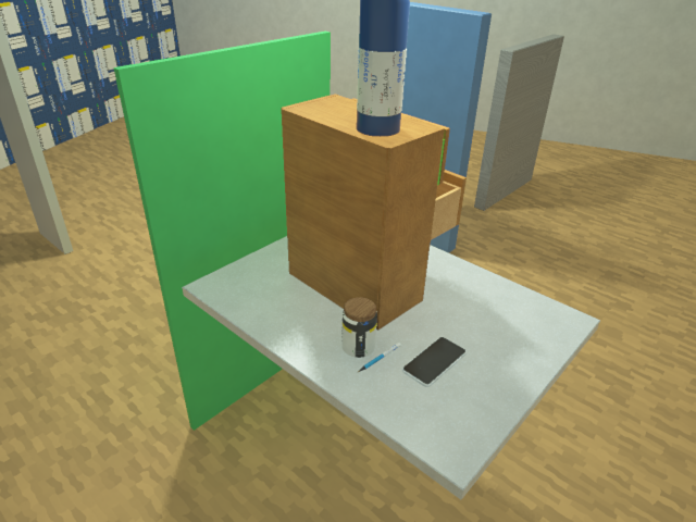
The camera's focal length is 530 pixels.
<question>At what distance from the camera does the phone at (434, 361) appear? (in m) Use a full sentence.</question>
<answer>The distance between the lens and the phone at (434, 361) is 1.12 m.</answer>
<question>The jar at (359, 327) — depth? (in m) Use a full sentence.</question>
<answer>The estimated depth of the jar at (359, 327) from the camera is 1.08 m.</answer>
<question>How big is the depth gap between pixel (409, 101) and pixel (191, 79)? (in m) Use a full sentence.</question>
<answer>The additional distance from the camera to pixel (409, 101), beyond pixel (191, 79), is 1.19 m.</answer>
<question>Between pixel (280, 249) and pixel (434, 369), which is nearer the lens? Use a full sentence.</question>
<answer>The nearer to the camera, of pixel (434, 369) and pixel (280, 249), is pixel (434, 369).</answer>
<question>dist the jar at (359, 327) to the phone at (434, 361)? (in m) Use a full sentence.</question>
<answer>Measured in 3D, the distance from the jar at (359, 327) to the phone at (434, 361) is 0.18 m.</answer>
